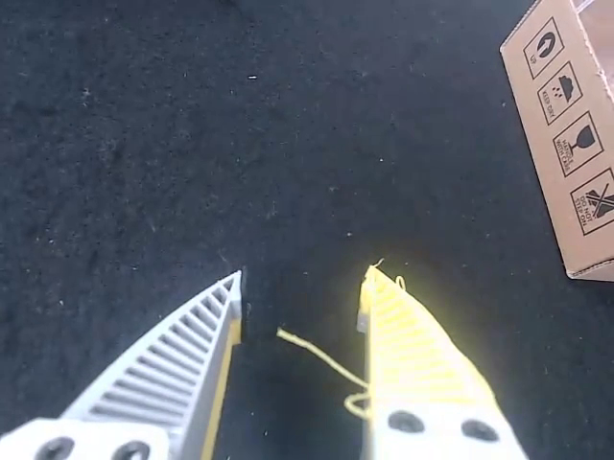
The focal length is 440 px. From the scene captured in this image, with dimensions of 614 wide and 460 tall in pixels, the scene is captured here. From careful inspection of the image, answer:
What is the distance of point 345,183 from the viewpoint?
0.720ft

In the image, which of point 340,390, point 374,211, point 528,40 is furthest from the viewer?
point 528,40

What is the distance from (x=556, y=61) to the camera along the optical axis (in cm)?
24.0

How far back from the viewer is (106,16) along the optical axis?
0.236m

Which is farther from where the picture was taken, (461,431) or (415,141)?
(415,141)

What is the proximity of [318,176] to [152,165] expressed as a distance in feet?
0.259

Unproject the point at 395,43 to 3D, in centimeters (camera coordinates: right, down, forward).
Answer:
(6.4, -11.7, 28.2)

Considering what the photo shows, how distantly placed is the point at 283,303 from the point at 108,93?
0.133 metres

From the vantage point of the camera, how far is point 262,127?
225 millimetres

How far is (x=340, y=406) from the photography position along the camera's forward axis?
17.0 cm

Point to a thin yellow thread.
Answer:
(316,353)

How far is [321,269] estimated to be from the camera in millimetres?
195

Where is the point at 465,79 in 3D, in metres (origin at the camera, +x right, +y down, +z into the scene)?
(0.108, -0.093, 0.280)

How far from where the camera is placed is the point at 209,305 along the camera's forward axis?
0.118 meters

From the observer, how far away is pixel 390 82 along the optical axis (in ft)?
0.863

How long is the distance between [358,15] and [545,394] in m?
0.242

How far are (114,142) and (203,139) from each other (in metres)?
0.040

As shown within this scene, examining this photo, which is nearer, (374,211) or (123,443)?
(123,443)
